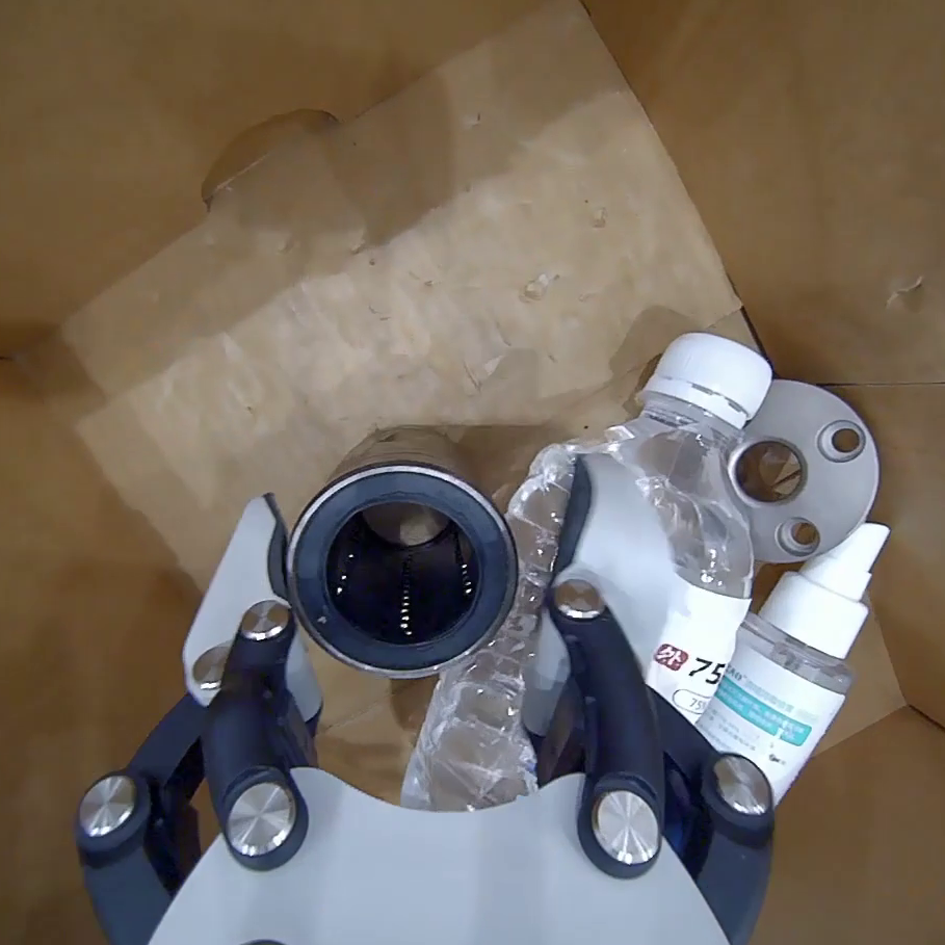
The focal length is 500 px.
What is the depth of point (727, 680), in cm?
16.2
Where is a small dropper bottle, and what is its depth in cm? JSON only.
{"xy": [798, 666], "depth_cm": 15.1}
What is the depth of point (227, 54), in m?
0.119
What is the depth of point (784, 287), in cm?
14.7
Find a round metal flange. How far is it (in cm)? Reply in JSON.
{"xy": [814, 468], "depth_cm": 14.2}
